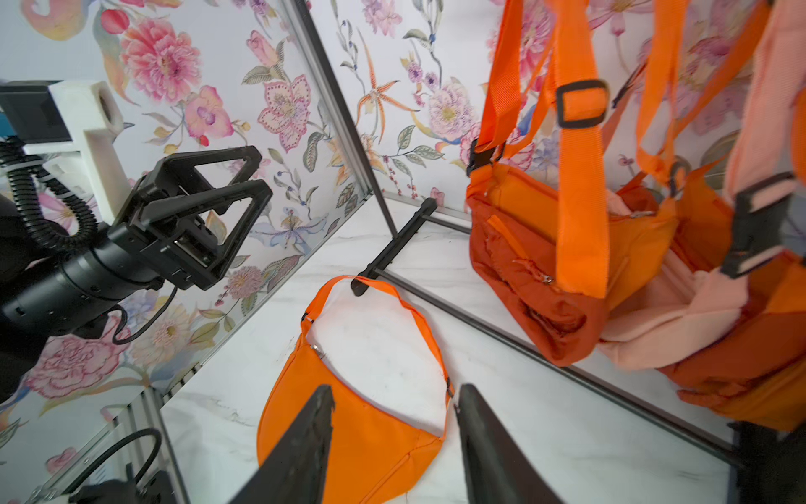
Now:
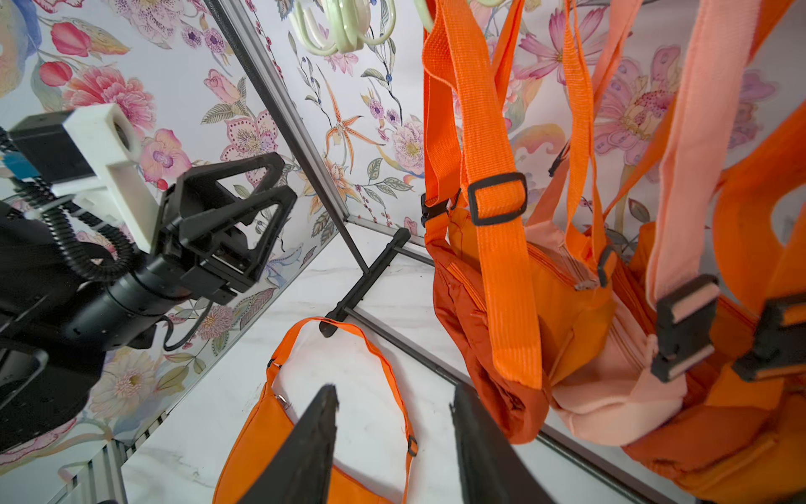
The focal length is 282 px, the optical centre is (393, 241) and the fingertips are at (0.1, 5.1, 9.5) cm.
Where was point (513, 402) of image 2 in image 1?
[562, 330]
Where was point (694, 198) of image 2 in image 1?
[783, 90]
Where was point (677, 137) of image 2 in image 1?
[780, 16]
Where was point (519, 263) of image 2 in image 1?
[594, 171]
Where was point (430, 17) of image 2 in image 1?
out of view
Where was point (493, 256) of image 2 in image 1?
[572, 163]
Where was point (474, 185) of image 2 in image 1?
[562, 89]
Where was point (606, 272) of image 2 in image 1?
[677, 182]
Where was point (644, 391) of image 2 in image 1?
[704, 301]
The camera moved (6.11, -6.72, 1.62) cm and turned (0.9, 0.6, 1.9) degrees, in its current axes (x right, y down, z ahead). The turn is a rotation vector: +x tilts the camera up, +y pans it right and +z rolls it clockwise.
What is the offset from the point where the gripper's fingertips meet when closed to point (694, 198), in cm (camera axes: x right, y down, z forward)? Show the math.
In image 1: (783, 90)
Lens distortion: small
Without the rotation = (783, 90) rotated by (-0.9, -0.6, -1.9) degrees = (766, 85)
Parallax in y = 85 − 198 = -113 px
Pixels from centre = 85 − 241 = -156 px
Depth = (focal length × move down − pixels from centre × move ahead) / parallax = (282 × (-6.72) − (-156) × 1.62) / (-113) = (-1895.04 − (-252.72)) / (-113) = -1642.32 / (-113) = 14.5 cm
Right of the camera ≈ 15.6 cm
Down from the camera ≈ -2.1 cm
From the fingertips = (right, down, depth) − fingertips = (15.6, -2.1, 14.5) − (0.1, 5.1, 9.5) = (15.5, -7.2, 5.0) cm
Between the fingers? no
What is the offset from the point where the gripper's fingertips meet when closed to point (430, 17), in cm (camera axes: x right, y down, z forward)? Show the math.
In image 1: out of view, so can't triangulate
Depth by eye ≈ 18.8 cm
Right of the camera ≈ 2.5 cm
Down from the camera ≈ -14.0 cm
From the fingertips = (right, down, depth) − fingertips = (2.5, -14.0, 18.8) − (0.1, 5.1, 9.5) = (2.4, -19.1, 9.3) cm
Between the fingers? no
